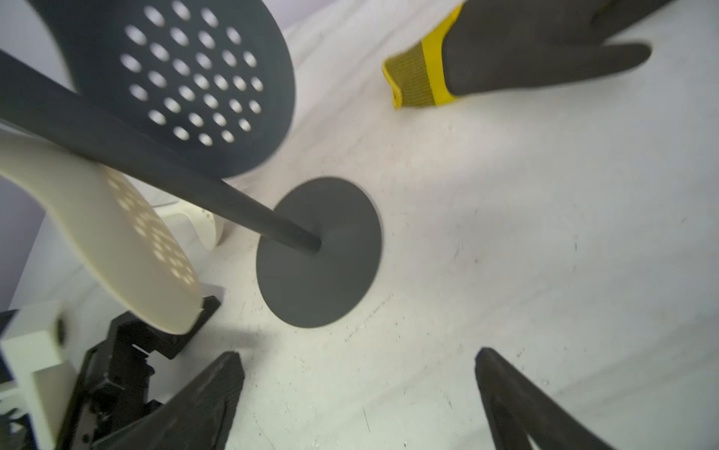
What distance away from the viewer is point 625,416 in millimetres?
139

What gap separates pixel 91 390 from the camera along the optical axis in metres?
0.192

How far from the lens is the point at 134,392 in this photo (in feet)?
0.705

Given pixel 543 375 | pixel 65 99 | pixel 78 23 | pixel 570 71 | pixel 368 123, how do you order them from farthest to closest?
1. pixel 368 123
2. pixel 570 71
3. pixel 543 375
4. pixel 78 23
5. pixel 65 99

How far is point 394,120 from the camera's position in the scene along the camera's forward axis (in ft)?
0.855

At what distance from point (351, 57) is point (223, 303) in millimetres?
312

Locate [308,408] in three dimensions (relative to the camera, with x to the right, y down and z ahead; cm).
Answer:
(-3.8, 14.5, 20.9)

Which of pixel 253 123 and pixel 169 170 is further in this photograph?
pixel 253 123

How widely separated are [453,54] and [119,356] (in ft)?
1.270

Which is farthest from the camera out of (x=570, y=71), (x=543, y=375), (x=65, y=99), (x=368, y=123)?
(x=368, y=123)

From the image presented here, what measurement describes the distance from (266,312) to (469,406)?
0.189m

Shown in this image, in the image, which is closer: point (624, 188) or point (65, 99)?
point (65, 99)

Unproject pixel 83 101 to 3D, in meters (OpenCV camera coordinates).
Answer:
(-0.106, -0.043, 0.098)

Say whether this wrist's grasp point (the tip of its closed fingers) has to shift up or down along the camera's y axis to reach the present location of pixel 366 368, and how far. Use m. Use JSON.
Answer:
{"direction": "down", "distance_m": 0.059}

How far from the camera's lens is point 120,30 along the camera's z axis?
12.0 cm

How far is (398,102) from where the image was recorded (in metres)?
0.242

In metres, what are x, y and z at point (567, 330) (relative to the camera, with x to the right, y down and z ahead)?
(0.134, 0.065, 0.159)

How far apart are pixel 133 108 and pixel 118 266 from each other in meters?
0.082

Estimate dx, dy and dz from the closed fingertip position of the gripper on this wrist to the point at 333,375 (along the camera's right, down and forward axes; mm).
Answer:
(-19, 69, 113)

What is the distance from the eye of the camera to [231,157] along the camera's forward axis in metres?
0.162

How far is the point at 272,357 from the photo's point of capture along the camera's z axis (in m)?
0.235

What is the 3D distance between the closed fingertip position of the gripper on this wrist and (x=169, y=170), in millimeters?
120

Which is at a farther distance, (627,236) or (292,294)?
(292,294)

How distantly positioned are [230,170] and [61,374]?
0.193m

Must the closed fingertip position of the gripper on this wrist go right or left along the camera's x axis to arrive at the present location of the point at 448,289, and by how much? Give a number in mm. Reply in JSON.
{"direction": "right", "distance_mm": 71}

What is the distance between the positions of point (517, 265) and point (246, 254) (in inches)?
10.34

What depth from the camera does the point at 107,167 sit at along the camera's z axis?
0.371 feet
